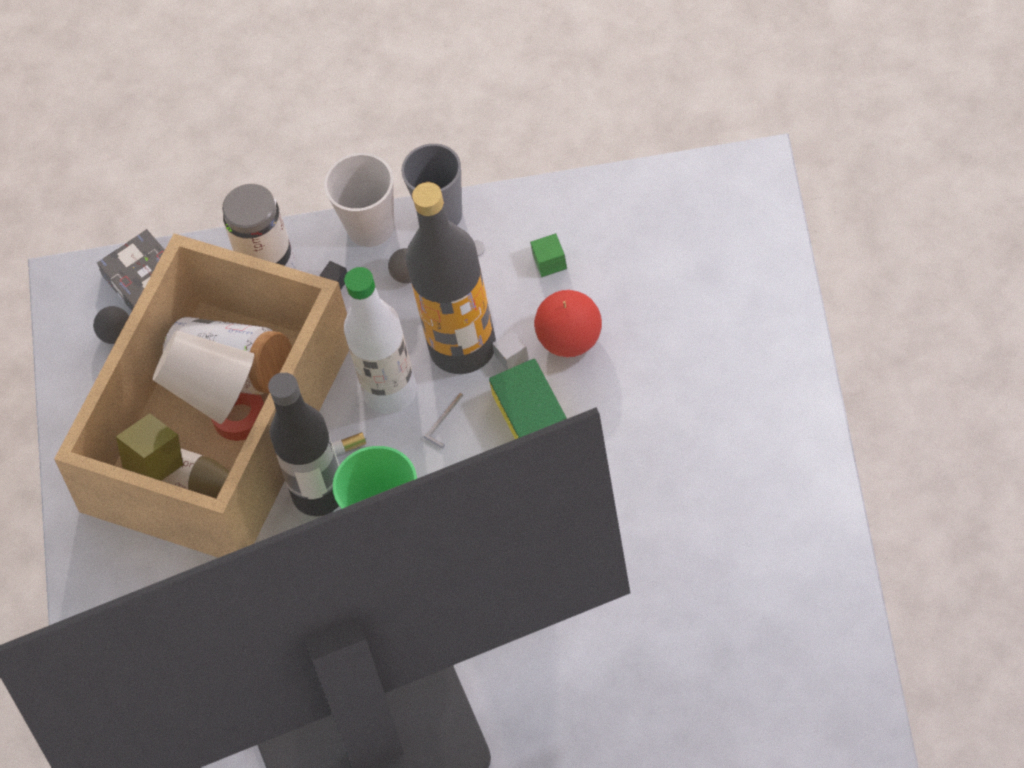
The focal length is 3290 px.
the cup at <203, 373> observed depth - 3.47 m
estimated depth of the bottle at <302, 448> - 3.44 m
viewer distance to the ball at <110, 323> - 3.67 m
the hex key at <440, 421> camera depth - 3.60 m
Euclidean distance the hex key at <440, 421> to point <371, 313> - 0.19 m
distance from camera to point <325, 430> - 3.45 m
